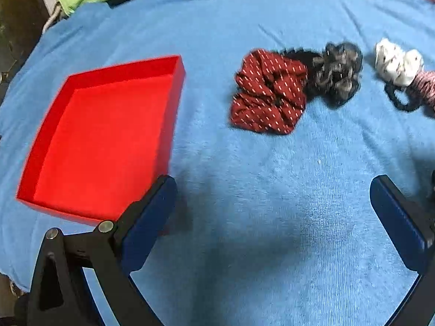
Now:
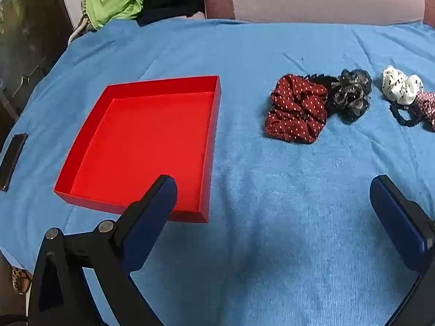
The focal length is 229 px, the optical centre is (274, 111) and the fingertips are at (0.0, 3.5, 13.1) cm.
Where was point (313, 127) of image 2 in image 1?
[289, 115]
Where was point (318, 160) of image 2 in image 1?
[296, 156]
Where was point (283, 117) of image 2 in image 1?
[251, 103]
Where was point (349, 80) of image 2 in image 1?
[334, 55]
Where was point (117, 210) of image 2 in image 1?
[77, 216]
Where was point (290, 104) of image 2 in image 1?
[258, 87]
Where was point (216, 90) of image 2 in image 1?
[176, 73]
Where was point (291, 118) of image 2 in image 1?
[260, 105]
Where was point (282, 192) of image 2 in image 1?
[250, 198]
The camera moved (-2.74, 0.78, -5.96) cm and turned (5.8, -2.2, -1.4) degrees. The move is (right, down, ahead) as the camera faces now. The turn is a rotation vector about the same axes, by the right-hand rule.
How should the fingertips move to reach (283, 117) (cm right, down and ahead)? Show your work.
In image 1: (251, 103)
Lens distortion: small
Corrected for the turn = (251, 103) rotated by (-5.8, 2.2, 1.4) degrees = (260, 126)
Disparity in x = 260 - 283 = -23 px
Pixels from centre = 260 - 274 = -14 px
Depth = (focal length * move right - pixels from centre * move ahead) / disparity = (229 * (-2.74) - (-14) * (-5.96)) / (-23) = (-627.46 - 83.44) / (-23) = -710.9 / (-23) = 30.9 cm
Right of the camera = (x - centre x) * depth / focal length = (283 - 274) * 30.9 / 229 = 1.2 cm
Down from the camera = (y - centre y) * depth / focal length = (117 - 111) * 30.9 / 229 = 0.8 cm
From the fingertips = (right, down, depth) - fingertips = (1.2, 0.8, 30.9) - (0.0, 3.5, 13.1) = (1.2, -2.7, 17.8) cm
If I closed now, would that point be between the fingertips? no
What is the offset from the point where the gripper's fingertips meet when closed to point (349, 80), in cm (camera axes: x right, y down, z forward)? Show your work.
In image 1: (334, 55)
Lens distortion: small
Corrected for the turn = (334, 55) rotated by (-5.8, 2.2, 1.4) degrees = (343, 80)
Disparity in x = 343 - 349 = -6 px, too small to triangulate
Depth ≈ 34.1 cm
Right of the camera ≈ 11.7 cm
Down from the camera ≈ -4.8 cm
From the fingertips = (right, down, depth) - fingertips = (11.7, -4.8, 34.1) - (0.0, 3.5, 13.1) = (11.7, -8.3, 21.0) cm
If I closed now, would that point be between the fingertips? no
